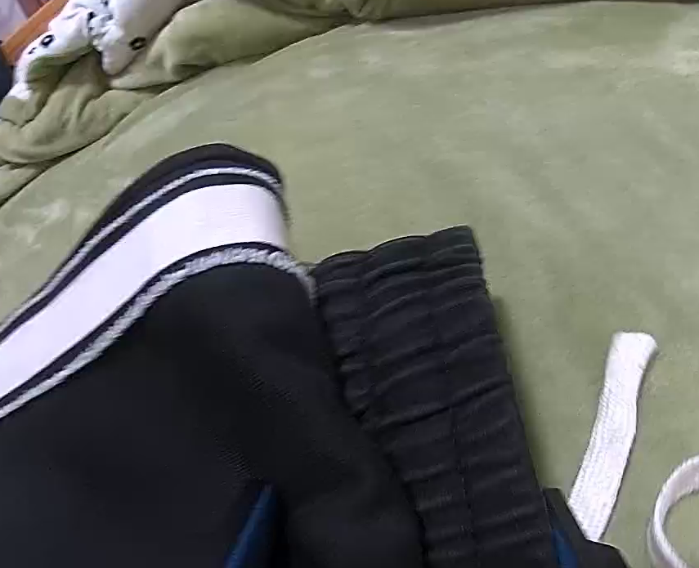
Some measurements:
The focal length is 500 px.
[request] Which is further into the scene, point (19, 239) or point (149, 427)?
[reply] point (19, 239)
[request] checking depth order, point (633, 64) or point (457, 7) nearer the camera?
[reply] point (633, 64)
[request] How distant is point (322, 181) from point (457, 7)? [cm] Digits only.
[reply] 28.7
[request] Camera-to-point (271, 428) range? [cm] Digits only.
[reply] 11.6
